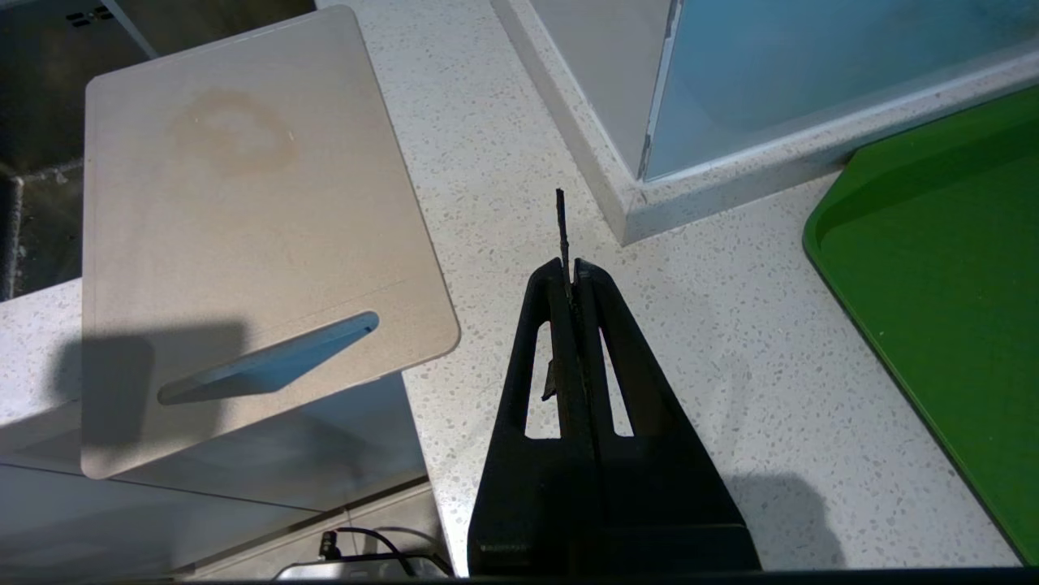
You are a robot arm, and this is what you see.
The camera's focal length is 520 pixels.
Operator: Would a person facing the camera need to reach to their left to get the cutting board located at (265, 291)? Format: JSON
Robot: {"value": "no"}
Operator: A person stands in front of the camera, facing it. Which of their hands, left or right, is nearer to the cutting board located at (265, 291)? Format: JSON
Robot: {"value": "right"}
